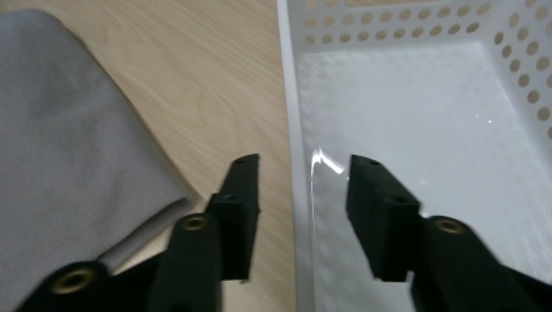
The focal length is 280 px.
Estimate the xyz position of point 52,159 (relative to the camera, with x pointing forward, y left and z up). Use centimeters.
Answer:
(17.0, 13.5, -0.2)

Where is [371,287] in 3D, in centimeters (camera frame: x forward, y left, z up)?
(15.4, -5.3, -7.3)

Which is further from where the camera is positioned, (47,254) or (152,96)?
(152,96)

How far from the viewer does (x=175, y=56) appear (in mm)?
247

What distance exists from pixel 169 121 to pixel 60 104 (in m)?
0.071

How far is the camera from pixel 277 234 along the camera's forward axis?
171 mm

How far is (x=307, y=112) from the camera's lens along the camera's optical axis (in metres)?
0.210

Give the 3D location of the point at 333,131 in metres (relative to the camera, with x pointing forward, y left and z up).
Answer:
(0.201, -0.041, 0.017)

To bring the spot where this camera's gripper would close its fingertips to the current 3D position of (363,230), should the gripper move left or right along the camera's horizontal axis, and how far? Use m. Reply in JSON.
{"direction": "right", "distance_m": 0.018}

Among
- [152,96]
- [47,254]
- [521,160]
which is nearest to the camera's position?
[47,254]

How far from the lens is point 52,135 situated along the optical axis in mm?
177

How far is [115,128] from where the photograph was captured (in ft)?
0.621

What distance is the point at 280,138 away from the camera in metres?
0.201

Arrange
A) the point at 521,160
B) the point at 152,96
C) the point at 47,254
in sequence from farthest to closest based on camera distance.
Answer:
1. the point at 152,96
2. the point at 521,160
3. the point at 47,254

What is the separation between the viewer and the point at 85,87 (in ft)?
0.697

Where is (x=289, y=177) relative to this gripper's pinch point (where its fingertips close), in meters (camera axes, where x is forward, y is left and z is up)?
(0.075, -0.001, -0.008)

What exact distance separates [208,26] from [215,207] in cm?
23.7

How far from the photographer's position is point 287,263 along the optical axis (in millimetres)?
163

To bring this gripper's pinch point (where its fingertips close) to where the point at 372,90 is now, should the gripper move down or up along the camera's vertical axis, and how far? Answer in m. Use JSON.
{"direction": "up", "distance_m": 0.056}

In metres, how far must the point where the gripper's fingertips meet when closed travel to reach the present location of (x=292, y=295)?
0.083

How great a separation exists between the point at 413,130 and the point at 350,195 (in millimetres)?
126

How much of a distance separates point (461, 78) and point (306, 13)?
12.7 centimetres

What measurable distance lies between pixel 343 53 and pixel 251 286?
0.186 meters

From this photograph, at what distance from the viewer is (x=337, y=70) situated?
0.739 feet

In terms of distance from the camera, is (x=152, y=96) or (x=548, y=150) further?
(x=152, y=96)

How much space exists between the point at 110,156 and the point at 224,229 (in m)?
0.139

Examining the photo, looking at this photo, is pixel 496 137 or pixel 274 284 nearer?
pixel 274 284
